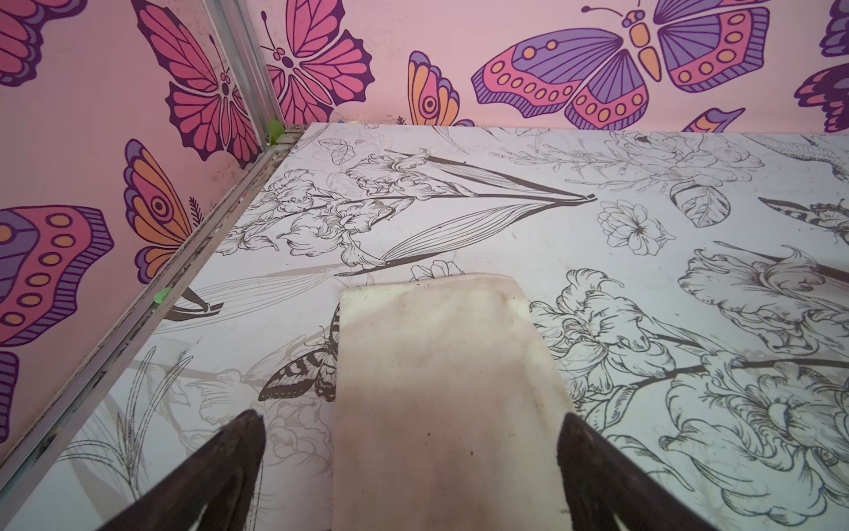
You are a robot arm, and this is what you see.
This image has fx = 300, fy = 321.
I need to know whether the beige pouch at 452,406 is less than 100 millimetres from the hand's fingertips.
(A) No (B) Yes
B
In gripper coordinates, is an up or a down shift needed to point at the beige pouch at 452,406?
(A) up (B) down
B
